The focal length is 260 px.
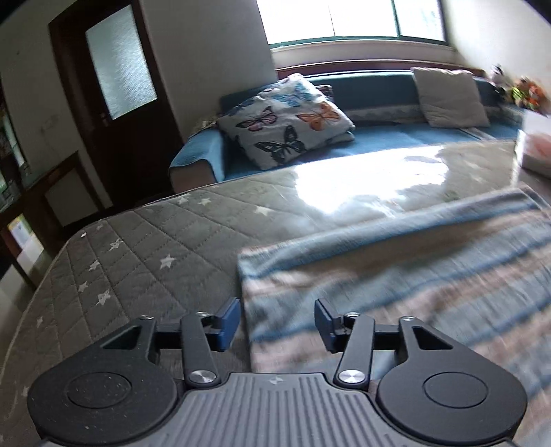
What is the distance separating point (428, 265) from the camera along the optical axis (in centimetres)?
21.6

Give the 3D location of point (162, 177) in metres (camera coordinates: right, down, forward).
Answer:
(-1.000, -0.549, 2.013)

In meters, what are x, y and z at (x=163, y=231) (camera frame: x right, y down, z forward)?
(-0.176, -0.014, 0.365)

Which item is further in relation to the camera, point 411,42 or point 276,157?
point 411,42

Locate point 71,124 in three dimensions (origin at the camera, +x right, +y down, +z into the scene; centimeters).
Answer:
(-174.1, -97.6, 146.3)

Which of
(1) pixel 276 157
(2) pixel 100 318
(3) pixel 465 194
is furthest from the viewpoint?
(1) pixel 276 157

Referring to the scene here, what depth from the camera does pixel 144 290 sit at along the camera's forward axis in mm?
271

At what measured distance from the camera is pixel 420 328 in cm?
8.4

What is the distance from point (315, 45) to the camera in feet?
5.997

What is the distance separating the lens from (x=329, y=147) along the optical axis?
133.5 centimetres

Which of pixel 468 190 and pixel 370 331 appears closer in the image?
pixel 370 331

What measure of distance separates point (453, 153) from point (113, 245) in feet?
2.075

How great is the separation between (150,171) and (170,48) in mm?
1073

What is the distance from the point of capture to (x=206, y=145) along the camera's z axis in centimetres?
116.2

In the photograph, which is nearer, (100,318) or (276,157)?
(100,318)

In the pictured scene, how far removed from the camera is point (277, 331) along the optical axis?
193 millimetres

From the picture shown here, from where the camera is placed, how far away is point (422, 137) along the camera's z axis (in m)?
1.316

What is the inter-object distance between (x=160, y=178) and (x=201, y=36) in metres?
1.242

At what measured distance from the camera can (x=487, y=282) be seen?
18.0cm

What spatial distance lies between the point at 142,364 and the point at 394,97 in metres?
1.974

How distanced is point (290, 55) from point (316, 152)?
1331 mm

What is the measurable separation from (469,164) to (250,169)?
1.073m

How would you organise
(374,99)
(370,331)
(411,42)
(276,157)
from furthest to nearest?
1. (411,42)
2. (374,99)
3. (276,157)
4. (370,331)
